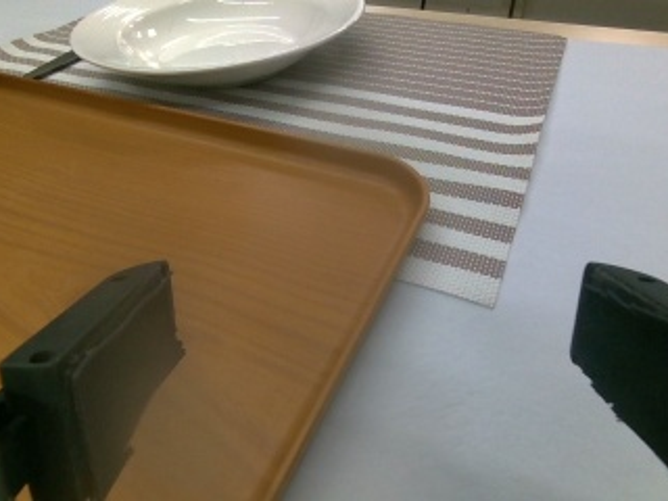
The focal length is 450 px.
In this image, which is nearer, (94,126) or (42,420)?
(42,420)

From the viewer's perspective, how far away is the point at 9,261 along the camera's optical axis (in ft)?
0.633

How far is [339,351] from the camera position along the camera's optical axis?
0.512ft

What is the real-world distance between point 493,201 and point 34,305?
0.656 feet

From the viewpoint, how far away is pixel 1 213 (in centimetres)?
21.7

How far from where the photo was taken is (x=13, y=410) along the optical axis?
0.200 feet

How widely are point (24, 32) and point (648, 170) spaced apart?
0.514m

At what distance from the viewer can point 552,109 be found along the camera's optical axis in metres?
0.267

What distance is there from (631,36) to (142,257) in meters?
0.381

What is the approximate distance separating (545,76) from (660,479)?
0.252 metres

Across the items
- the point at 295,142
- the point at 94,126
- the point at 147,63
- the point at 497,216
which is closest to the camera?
the point at 497,216

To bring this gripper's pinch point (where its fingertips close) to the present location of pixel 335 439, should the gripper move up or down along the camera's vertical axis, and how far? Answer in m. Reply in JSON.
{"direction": "down", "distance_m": 0.049}

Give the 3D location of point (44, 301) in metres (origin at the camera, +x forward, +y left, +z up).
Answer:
(0.176, 0.114, -0.020)

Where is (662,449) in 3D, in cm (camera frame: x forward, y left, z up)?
(7.6, -5.5, -3.3)

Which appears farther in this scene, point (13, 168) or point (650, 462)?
point (13, 168)

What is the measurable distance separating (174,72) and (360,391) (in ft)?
0.699

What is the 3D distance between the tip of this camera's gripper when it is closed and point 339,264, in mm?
72

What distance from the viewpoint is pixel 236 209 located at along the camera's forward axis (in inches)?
8.31

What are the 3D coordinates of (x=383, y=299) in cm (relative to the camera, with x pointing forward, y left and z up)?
(16.6, -1.8, -1.8)

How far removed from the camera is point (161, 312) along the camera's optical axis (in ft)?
0.288

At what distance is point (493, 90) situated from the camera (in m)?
0.287

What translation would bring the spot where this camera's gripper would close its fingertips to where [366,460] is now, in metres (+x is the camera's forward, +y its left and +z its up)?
(0.020, -0.001, -0.053)

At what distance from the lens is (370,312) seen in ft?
0.514

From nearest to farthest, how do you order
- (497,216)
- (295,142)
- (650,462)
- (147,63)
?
(650,462) < (497,216) < (295,142) < (147,63)

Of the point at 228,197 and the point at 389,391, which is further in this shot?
the point at 228,197

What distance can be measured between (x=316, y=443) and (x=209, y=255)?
91 millimetres

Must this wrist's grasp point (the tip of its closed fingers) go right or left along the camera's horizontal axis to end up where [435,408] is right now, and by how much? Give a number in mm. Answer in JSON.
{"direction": "right", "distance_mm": 24}
